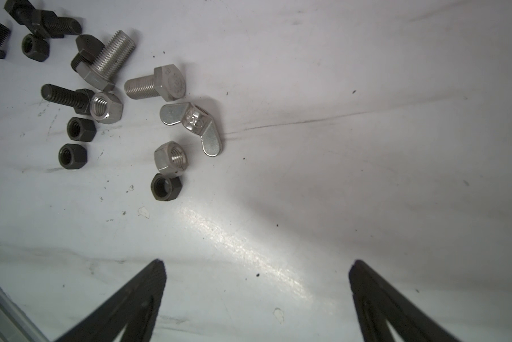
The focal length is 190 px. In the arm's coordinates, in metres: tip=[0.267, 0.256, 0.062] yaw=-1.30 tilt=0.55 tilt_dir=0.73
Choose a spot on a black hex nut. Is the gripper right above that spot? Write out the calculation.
Black hex nut: at (72, 154)
Spot straight below the gripper: (271, 236)
Error right in the picture ≈ -0.187 m
Error up in the picture ≈ 0.059 m
Picture right, in the arm's axes = (cos(yaw), sin(yaw)) = (cos(-1.30), sin(-1.30)) = (0.267, -0.964)
Picture up, in the arm's axes = (-sin(yaw), cos(yaw)) = (0.964, 0.267)
Move = error right * picture right + error up * picture up = -0.187 * (0.267, -0.964) + 0.059 * (0.964, 0.267) = (0.007, 0.196) m
Target = tip + move = (0.267, 0.256) + (0.007, 0.196) = (0.274, 0.452) m
Distance to move = sqrt(0.007^2 + 0.196^2) = 0.196 m
Lined up (within 0.02 m)? 0.196 >= 0.02, so no
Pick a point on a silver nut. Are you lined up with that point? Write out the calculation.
Silver nut: at (106, 105)
Spot straight below the gripper: (271, 236)
Error right in the picture ≈ -0.153 m
Error up in the picture ≈ 0.103 m
Picture right, in the arm's axes = (cos(yaw), sin(yaw)) = (cos(-1.30), sin(-1.30)) = (0.267, -0.964)
Picture up, in the arm's axes = (-sin(yaw), cos(yaw)) = (0.964, 0.267)
Move = error right * picture right + error up * picture up = -0.153 * (0.267, -0.964) + 0.103 * (0.964, 0.267) = (0.058, 0.175) m
Target = tip + move = (0.267, 0.256) + (0.058, 0.175) = (0.325, 0.431) m
Distance to move = sqrt(0.058^2 + 0.175^2) = 0.184 m
Lined up (within 0.02 m)? 0.184 >= 0.02, so no
